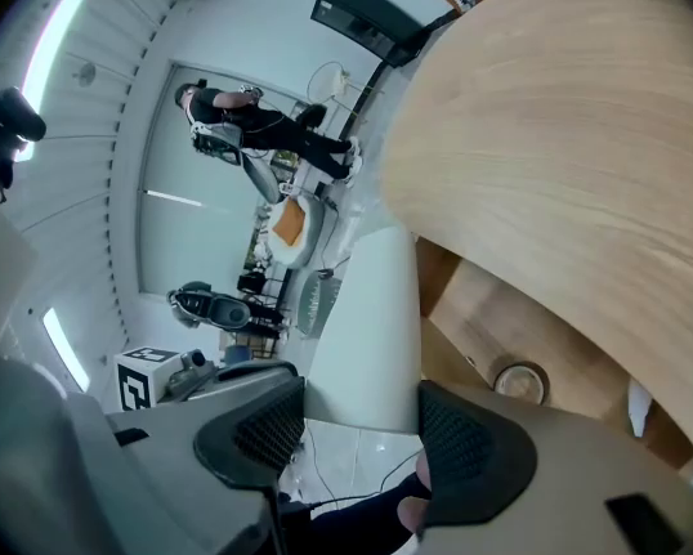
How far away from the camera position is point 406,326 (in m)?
0.097

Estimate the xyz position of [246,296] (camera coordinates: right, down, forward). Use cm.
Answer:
(-151.4, 28.2, 279.4)

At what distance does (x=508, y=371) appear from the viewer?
0.144 meters

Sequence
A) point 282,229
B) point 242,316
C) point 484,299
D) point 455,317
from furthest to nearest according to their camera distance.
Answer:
point 282,229 > point 242,316 > point 455,317 > point 484,299

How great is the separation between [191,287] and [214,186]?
1.372 m

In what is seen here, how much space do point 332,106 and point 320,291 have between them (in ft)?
7.882

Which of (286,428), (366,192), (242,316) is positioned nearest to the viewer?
(286,428)

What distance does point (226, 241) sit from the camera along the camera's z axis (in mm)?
2625

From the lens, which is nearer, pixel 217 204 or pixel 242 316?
pixel 242 316

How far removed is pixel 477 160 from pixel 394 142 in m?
0.166

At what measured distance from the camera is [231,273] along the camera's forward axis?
283.9cm

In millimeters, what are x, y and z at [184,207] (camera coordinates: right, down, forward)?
(-2225, -969, 2216)

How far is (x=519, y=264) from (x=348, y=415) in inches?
4.80

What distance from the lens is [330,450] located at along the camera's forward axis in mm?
1035

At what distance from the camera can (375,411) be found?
0.072 m

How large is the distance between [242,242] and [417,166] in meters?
3.017

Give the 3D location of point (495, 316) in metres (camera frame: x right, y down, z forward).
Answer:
(0.161, 0.041, 0.176)

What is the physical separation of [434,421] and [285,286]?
10.227ft

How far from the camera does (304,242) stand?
81.47 inches

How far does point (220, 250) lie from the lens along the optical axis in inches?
104.23

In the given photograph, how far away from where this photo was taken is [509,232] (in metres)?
0.098

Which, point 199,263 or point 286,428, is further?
point 199,263

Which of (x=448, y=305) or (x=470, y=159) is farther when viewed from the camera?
(x=448, y=305)
